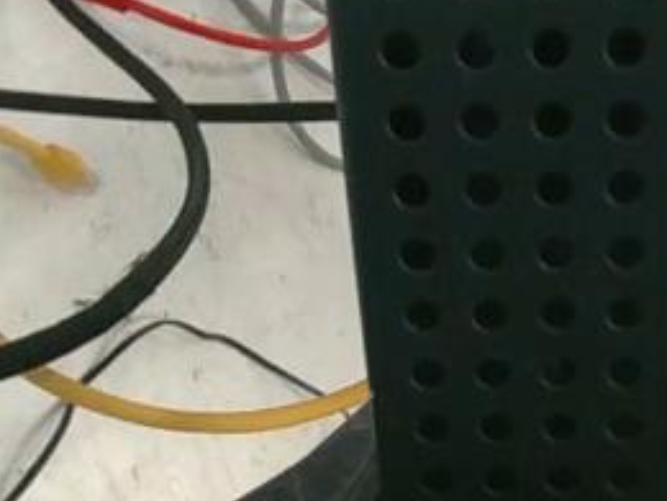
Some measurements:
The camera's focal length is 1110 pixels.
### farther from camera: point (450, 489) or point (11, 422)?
point (11, 422)

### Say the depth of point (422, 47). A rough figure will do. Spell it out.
eight centimetres

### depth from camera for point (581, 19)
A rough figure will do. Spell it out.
seven centimetres

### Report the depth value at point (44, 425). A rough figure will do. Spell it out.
forty-five centimetres

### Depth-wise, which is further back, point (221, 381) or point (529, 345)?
point (221, 381)

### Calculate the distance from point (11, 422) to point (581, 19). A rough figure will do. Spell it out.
forty centimetres

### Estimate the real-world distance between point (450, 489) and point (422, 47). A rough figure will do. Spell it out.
four centimetres

